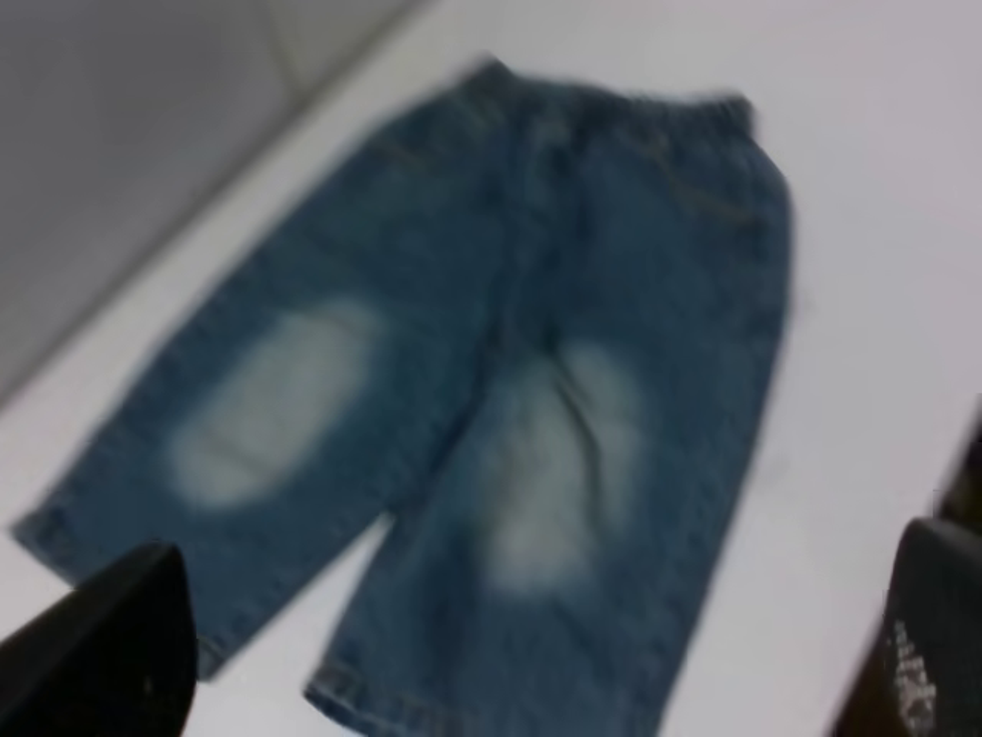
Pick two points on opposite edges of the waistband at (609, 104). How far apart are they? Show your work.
Actual span: about 18.7 cm
Endpoints: (461, 82), (751, 125)
Span in pixels = sqrt((751 - 461)^2 + (125 - 82)^2) = 293 px
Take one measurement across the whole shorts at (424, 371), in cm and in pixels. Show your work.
Actual span: about 31.8 cm
Endpoints: (211, 297), (740, 481)
Span in pixels = sqrt((740 - 211)^2 + (481 - 297)^2) = 560 px
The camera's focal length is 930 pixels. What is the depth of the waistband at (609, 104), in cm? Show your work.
Depth = focal length * actual span / span in pixels = 930 * 18.7 / 293 = 59.4 cm
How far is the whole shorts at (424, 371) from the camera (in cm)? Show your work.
Depth = focal length * actual span / span in pixels = 930 * 31.8 / 560 = 52.8 cm
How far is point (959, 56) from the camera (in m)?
0.580
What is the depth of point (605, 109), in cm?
58.6
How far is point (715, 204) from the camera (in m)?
0.547
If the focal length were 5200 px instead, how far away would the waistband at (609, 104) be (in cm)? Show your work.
Depth = focal length * actual span / span in pixels = 5200 * 18.7 / 293 = 331.9 cm
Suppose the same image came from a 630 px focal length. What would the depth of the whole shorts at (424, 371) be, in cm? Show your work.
Depth = focal length * actual span / span in pixels = 630 * 31.8 / 560 = 35.8 cm
